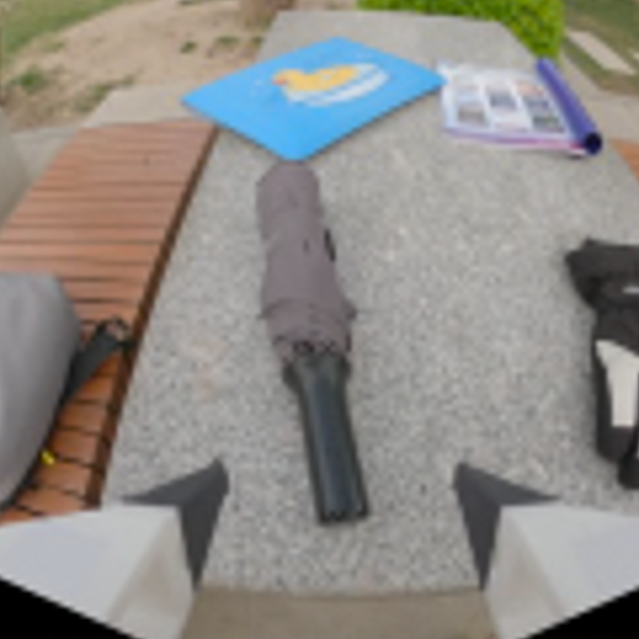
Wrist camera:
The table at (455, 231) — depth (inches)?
17.8in
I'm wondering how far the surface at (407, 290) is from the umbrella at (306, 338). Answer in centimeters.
12.6cm
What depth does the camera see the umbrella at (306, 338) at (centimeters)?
32.2cm
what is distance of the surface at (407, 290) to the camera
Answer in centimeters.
40.5cm
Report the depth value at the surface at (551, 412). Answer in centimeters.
32.5cm
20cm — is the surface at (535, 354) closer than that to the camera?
No
